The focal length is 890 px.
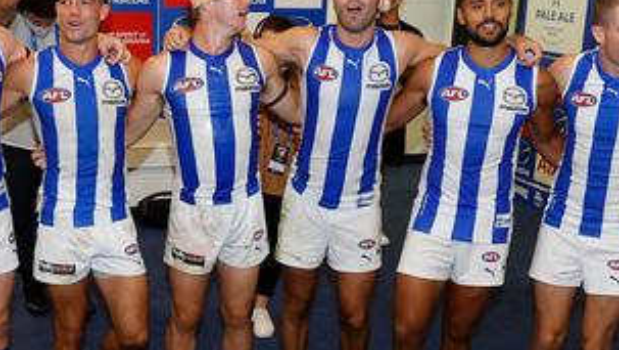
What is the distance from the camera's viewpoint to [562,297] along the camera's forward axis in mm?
3632

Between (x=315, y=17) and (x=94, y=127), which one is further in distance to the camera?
(x=315, y=17)

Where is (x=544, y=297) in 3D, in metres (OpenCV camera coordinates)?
(0.92, 0.49, 3.65)

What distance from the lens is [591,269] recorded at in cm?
355

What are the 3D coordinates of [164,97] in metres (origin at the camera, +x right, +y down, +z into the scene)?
(-0.57, -0.31, 3.48)

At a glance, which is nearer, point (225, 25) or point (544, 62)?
point (225, 25)

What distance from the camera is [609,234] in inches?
139

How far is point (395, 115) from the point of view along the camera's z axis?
3874 millimetres

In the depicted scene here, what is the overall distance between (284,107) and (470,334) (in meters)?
1.21

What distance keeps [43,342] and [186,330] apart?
1.53 m

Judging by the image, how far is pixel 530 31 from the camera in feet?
29.3

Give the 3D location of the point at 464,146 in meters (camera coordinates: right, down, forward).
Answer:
(0.58, -0.11, 3.53)

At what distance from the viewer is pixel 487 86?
11.5 feet

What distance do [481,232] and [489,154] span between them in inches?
11.8

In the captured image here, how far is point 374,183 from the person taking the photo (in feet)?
12.3

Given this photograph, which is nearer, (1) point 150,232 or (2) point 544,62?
(1) point 150,232

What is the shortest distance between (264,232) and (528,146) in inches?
229

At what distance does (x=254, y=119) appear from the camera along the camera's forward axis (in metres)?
3.55

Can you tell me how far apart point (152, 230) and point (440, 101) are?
151 inches

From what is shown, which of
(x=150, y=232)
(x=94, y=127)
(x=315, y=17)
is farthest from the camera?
(x=315, y=17)

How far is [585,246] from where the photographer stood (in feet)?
11.6

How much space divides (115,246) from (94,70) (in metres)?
0.68

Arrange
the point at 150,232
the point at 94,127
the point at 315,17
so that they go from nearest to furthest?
the point at 94,127 < the point at 150,232 < the point at 315,17
